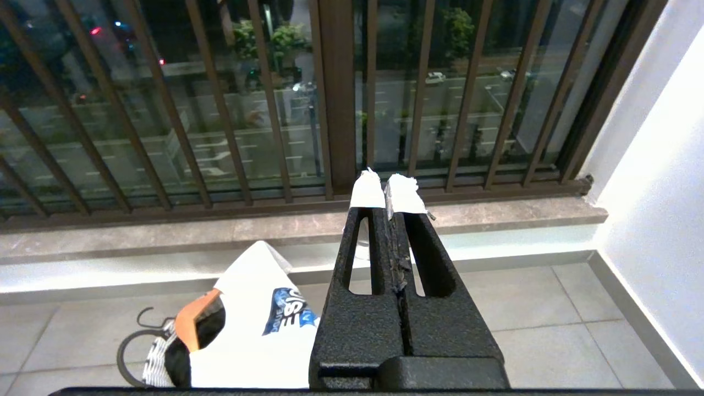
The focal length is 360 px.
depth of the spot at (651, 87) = 34 inches
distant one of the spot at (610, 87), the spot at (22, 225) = the spot at (22, 225)
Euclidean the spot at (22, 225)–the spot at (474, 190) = 55 inches
